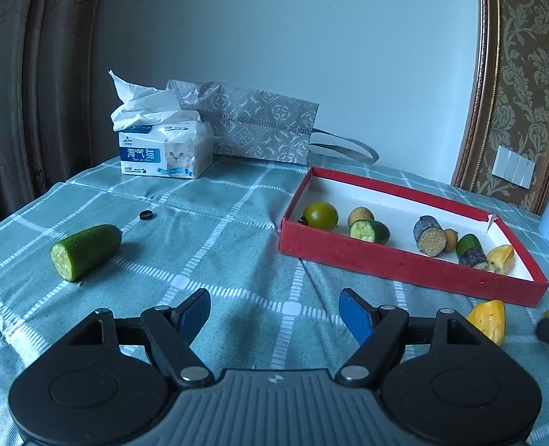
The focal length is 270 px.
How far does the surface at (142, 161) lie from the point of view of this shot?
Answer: 0.370 meters
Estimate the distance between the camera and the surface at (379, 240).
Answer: 0.248 meters
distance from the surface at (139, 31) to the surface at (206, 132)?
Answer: 0.668 meters
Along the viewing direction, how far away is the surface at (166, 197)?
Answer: 0.319 meters
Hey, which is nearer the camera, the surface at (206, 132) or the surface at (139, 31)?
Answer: the surface at (206, 132)
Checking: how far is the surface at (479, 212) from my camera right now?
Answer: 0.347 meters
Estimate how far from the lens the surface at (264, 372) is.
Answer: 0.060 meters
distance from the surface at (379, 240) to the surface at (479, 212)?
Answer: 0.249 meters
